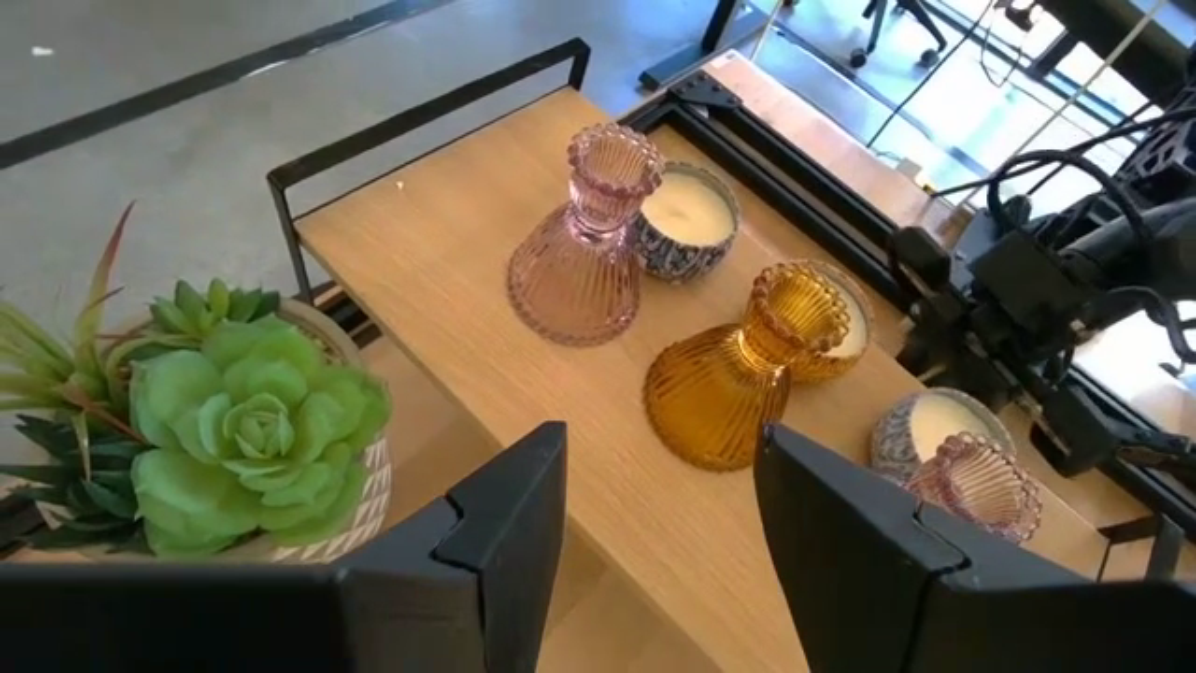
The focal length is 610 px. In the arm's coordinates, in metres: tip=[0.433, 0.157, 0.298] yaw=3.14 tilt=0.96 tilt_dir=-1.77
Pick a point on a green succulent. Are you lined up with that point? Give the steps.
Green succulent: pixel (264, 417)
Going straight down, the gripper lands at: (526, 604)
Gap right in the image ≈ -0.111 m
Gap up in the image ≈ 0.063 m
Image right, in the arm's axes = (cos(yaw), sin(yaw)) = (cos(3.14), sin(3.14)) = (-1.000, 0.002)
Image up, in the arm's axes = (-sin(yaw), cos(yaw)) = (-0.002, -1.000)
Move = gap right × image right + gap up × image up = -0.111 × (-1.000, 0.002) + 0.063 × (-0.002, -1.000) = (0.111, -0.063) m
New position = tip + move = (0.433, 0.157) + (0.111, -0.063) = (0.544, 0.094) m
Length of the move = √(0.111² + (-0.063)²) = 0.128 m
Lined up (within 0.02 m)? 0.128 ≥ 0.02, so no
